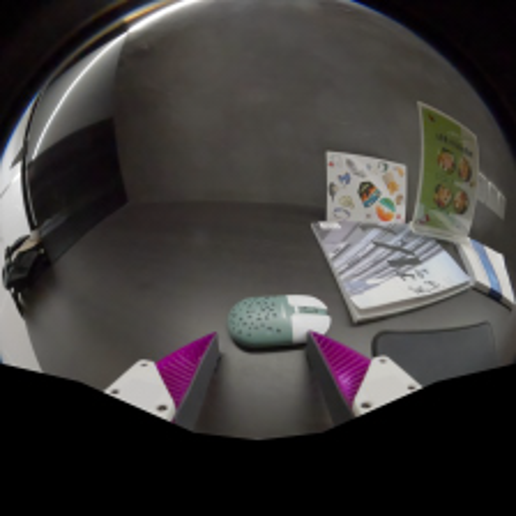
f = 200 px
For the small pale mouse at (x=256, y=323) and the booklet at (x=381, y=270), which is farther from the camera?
booklet
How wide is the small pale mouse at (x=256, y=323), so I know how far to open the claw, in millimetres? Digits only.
48
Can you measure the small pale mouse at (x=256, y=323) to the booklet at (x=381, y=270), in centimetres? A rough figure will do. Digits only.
21
